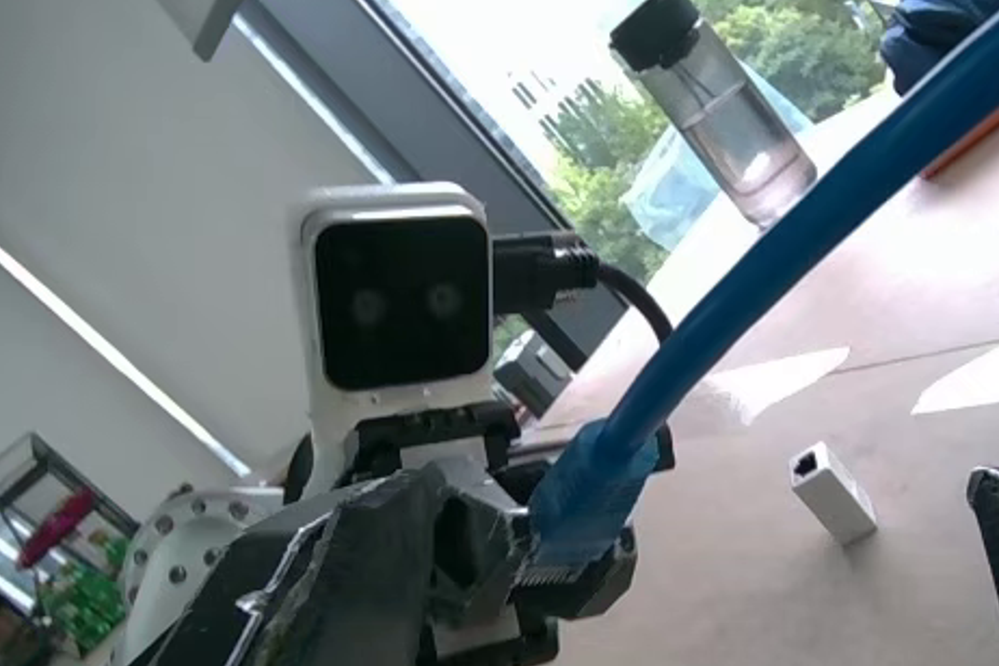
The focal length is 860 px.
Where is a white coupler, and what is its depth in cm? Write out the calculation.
Position in the image: (833, 494)
Edge pixels: (798, 454), (865, 535)
Apparent size = √((865 - 798)² + (535 - 454)²) = 105 px
Real size ≈ 4.0 cm
Depth = focal length · real size / apparent size = 860 · 4.0 / 105 = 32.8 cm
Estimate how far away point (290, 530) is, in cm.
7.7
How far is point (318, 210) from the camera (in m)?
0.190
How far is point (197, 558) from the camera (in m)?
0.282
